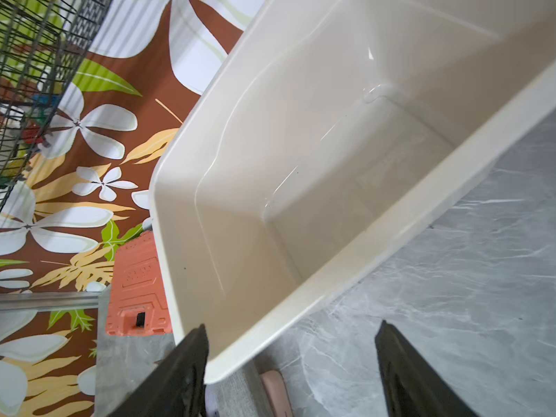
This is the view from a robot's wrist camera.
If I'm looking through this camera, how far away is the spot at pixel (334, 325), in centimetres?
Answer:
29.2 centimetres
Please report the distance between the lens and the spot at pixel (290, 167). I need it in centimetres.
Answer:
37.3 centimetres
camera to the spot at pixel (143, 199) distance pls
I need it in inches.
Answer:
20.4 inches
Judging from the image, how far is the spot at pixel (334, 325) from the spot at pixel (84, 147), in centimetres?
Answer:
45.5 centimetres
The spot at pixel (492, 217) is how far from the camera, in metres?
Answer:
0.221 metres
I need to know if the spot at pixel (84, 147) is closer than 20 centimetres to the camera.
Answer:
No
